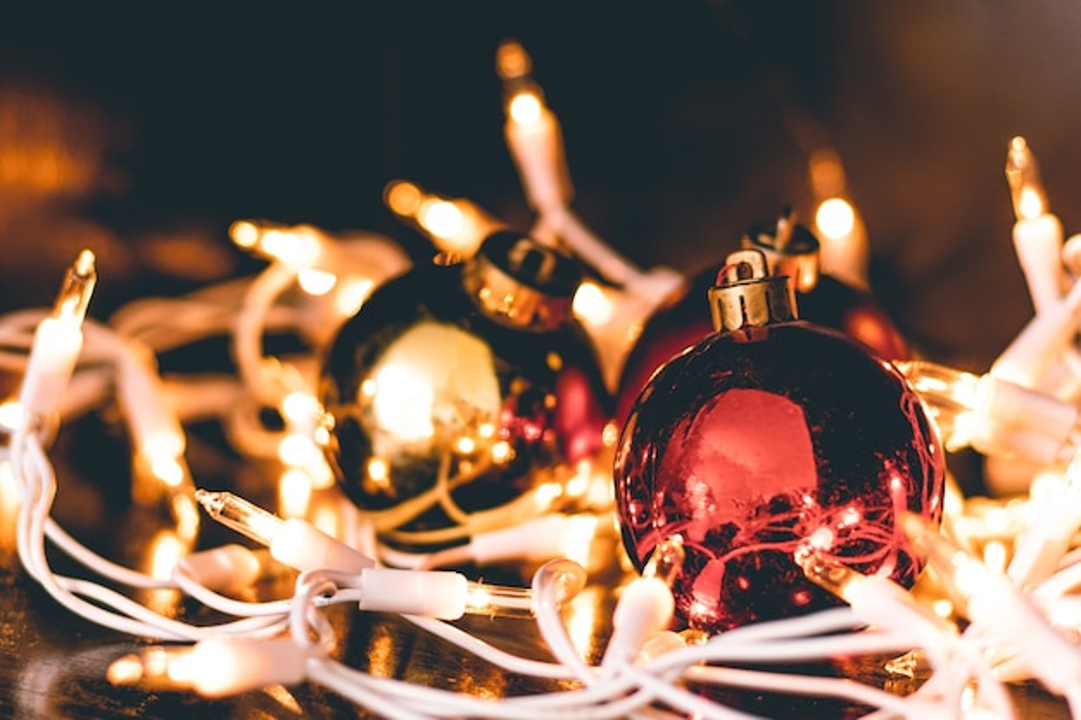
Estimate the depth separation of the ornament metal cap near (x=522, y=282) relative to the glowing light bulb near (x=213, y=667). No need to be exact.
=> 110 mm
Estimate the depth separation of the point at (x=192, y=389) relative to the red christmas ornament near (x=774, y=458). No need to be exact.
=> 201 mm
Estimate the depth separation of the point at (x=627, y=73) relative to the point at (x=722, y=544). No need to be exact.
=> 260 mm
What is the depth value of the point at (x=638, y=227)? No need to be exact.
=> 633 mm
Q: distance between the ornament metal cap near (x=522, y=282) and the glowing light bulb near (x=213, y=667)? No need to be exact.
=> 137 mm
